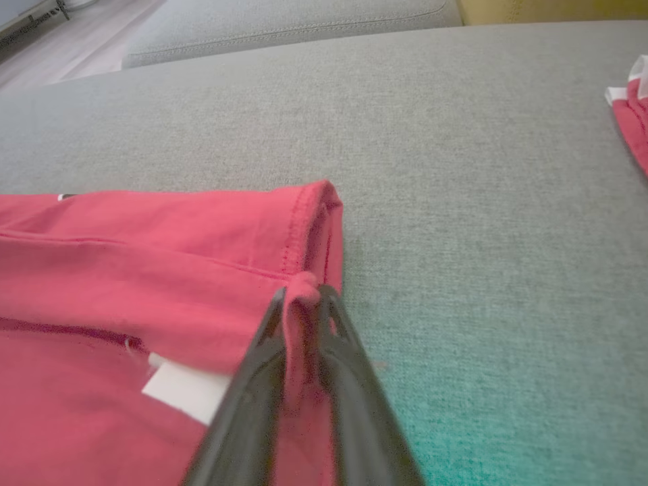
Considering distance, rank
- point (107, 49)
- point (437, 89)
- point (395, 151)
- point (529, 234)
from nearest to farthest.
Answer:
1. point (529, 234)
2. point (395, 151)
3. point (437, 89)
4. point (107, 49)

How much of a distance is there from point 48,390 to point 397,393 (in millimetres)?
131

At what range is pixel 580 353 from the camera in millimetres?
112

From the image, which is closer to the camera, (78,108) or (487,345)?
(487,345)

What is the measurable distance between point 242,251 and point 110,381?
0.07 metres

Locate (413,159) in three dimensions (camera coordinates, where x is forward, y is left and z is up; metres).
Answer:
(0.178, -0.045, 0.042)

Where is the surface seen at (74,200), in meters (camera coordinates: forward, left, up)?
(0.153, 0.120, 0.021)

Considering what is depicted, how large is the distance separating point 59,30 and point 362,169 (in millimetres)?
3067

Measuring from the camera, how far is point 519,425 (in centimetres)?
10.2

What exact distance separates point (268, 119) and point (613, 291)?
0.20m

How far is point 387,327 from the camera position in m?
0.12

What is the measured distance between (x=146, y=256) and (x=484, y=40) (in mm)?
301

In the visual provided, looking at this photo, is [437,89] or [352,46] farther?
[352,46]

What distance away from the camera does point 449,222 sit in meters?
0.15

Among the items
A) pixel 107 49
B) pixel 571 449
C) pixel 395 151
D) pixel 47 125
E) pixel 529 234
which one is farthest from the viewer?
pixel 107 49

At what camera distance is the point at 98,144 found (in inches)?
9.01

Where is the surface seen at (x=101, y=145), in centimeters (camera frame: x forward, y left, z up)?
(22.7, 15.6, 6.9)

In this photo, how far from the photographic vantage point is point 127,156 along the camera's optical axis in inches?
8.35

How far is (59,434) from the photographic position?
0.341 feet

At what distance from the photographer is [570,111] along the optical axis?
0.19 metres

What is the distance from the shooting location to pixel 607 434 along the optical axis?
0.322ft

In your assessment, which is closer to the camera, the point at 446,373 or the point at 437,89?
the point at 446,373

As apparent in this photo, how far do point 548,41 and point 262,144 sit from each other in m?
0.24
